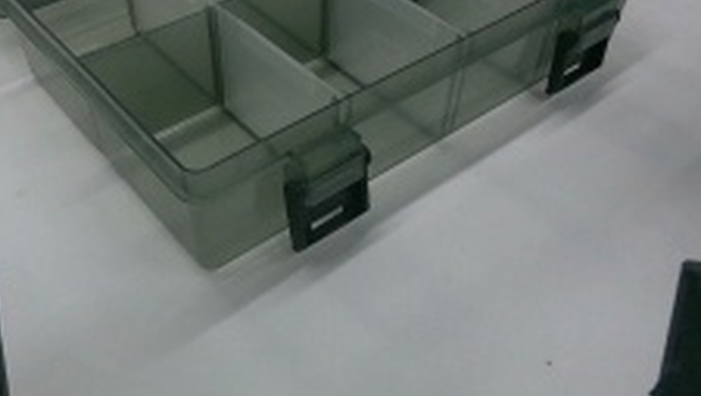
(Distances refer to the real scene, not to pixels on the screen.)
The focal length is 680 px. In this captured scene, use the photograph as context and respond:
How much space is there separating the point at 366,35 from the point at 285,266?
3.61 inches

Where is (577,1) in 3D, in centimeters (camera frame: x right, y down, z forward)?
(7.4, -6.5, 23.7)

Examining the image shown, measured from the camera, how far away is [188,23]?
8.33 inches

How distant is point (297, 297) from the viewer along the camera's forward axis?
18.9 cm

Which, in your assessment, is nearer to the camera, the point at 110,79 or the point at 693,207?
the point at 110,79

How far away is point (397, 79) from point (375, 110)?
1.0 cm

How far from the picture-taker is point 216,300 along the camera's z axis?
18.7cm

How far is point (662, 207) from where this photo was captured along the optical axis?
22.7cm

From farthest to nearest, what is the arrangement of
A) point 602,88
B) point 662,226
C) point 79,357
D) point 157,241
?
1. point 602,88
2. point 662,226
3. point 157,241
4. point 79,357

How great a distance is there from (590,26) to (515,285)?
0.100 meters

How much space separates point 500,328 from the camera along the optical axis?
188mm

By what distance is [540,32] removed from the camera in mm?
236

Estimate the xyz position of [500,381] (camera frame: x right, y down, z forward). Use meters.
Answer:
(0.038, 0.047, 0.176)

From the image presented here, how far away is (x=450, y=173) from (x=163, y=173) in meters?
0.100

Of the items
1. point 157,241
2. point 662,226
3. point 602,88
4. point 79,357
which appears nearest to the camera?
point 79,357

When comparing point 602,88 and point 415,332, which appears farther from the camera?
point 602,88

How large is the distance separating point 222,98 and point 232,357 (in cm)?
10.1

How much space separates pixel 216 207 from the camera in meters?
0.174

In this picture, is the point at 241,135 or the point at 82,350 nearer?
the point at 82,350

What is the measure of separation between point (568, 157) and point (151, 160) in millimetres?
143

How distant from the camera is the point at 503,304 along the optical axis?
194 mm

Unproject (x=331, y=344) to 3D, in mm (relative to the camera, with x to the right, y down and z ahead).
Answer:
(-5, 39, 179)

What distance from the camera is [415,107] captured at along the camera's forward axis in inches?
8.25
